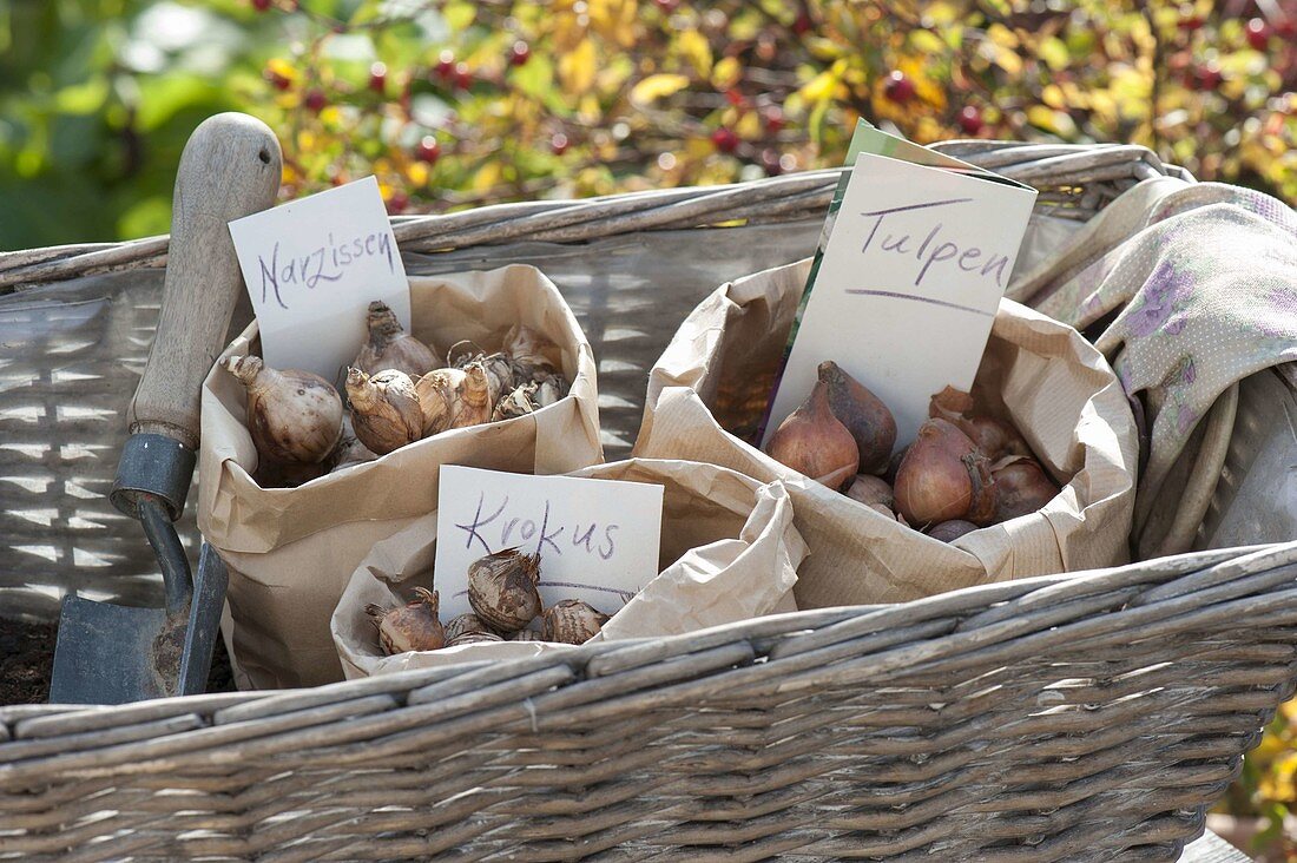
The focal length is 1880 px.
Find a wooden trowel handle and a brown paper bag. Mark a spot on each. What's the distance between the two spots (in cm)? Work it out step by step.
Wooden trowel handle: pixel (203, 269), depth ≈ 76.8 cm
Brown paper bag: pixel (864, 538), depth ≈ 67.9 cm
Gap across the image ≈ 28.1 cm
Depth gap = 76.8 - 67.9 = 8.9 cm
Distance = √(gap across the image² + depth gap²) = √(28.1² + 8.9²) = 29.5 cm
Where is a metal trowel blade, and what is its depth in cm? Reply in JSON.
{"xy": [114, 654], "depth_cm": 75.1}
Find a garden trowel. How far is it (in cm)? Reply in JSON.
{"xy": [169, 435], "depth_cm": 74.2}
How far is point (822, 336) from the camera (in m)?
0.772
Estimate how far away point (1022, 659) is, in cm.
60.7
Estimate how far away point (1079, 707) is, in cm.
63.0
